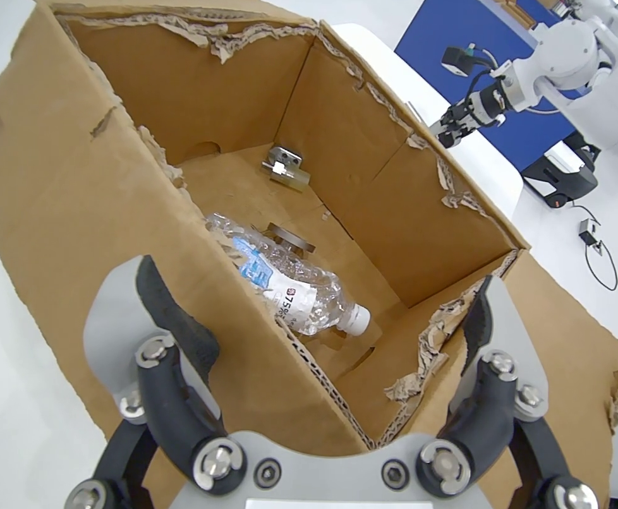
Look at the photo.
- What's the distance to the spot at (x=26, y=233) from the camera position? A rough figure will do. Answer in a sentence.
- From the lens, the spot at (x=26, y=233) is about 166mm away.
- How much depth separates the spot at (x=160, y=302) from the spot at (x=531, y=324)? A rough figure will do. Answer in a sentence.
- Along the optical axis, the spot at (x=531, y=324) lies beyond the spot at (x=160, y=302) by 104mm.
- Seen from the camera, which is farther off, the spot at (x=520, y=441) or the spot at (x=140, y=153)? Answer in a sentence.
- Depth comparison of the spot at (x=520, y=441) and the spot at (x=140, y=153): the farther is the spot at (x=140, y=153).
